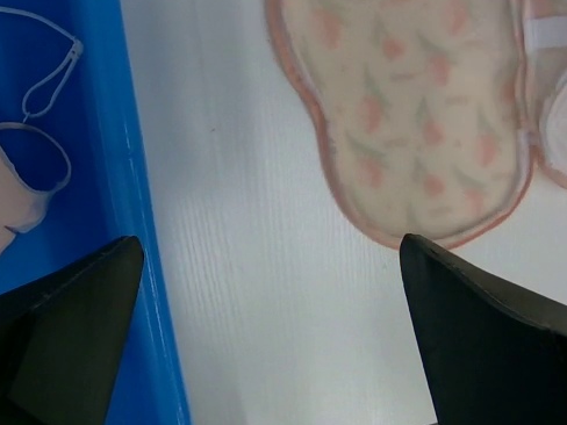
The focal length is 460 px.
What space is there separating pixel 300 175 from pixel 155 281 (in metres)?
0.170

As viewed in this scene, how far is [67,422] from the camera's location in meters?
0.099

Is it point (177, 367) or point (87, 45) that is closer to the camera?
point (87, 45)

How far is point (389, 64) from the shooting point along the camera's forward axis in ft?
1.168

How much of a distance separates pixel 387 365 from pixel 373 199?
154 mm

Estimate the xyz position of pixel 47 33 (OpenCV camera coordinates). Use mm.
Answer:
(-156, -119, 286)

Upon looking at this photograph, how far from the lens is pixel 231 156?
33.9 cm

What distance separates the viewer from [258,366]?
1.258 feet

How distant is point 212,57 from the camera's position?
320mm

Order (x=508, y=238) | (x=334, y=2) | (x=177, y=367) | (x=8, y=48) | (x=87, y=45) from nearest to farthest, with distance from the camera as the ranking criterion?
(x=87, y=45)
(x=177, y=367)
(x=8, y=48)
(x=334, y=2)
(x=508, y=238)

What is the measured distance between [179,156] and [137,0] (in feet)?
0.363

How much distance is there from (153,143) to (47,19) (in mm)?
106

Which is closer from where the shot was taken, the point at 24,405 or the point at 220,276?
the point at 24,405

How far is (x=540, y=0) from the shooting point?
378mm

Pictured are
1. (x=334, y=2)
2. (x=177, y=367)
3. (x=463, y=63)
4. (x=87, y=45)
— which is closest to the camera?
(x=87, y=45)

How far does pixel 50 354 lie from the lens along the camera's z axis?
9.0 cm

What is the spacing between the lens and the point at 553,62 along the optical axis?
39.1cm

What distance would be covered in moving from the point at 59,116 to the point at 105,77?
0.130 metres

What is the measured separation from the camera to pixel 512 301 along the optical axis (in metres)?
0.092

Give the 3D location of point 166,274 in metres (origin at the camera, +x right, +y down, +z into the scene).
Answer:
(-0.089, 0.047, 0.346)

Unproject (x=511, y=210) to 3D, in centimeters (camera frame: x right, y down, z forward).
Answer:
(20.6, -0.2, 41.6)

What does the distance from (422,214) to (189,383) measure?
23.9 cm

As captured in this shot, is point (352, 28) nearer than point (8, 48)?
No
